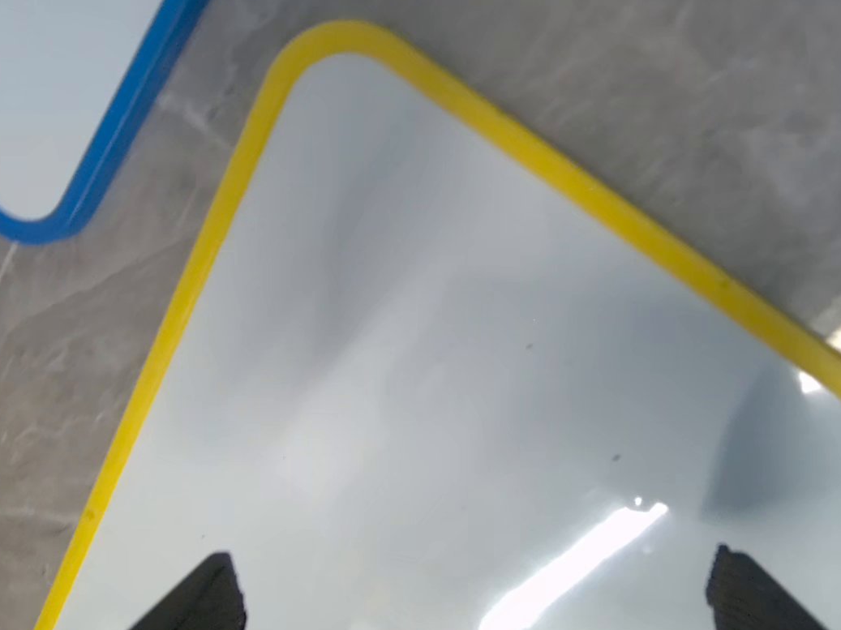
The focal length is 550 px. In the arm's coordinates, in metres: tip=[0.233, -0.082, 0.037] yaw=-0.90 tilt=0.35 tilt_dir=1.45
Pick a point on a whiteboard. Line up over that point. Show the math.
Whiteboard: at (458, 383)
Spot straight below the gripper: (514, 488)
Error right in the picture ≈ -0.013 m
Error up in the picture ≈ 0.022 m
Picture right, in the arm's axes = (cos(yaw), sin(yaw)) = (cos(-0.90), sin(-0.90)) = (0.622, -0.783)
Picture up, in the arm's axes = (-sin(yaw), cos(yaw)) = (0.783, 0.622)
Move = error right × picture right + error up × picture up = -0.013 × (0.622, -0.783) + 0.022 × (0.783, 0.622) = (0.009, 0.024) m
Goal = tip + move = (0.233, -0.082) + (0.009, 0.024) = (0.242, -0.058) m
Length of the move = √(0.009² + 0.024²) = 0.026 m
Lined up before moving (within 0.02 m)? 0.026 ≥ 0.02, so no
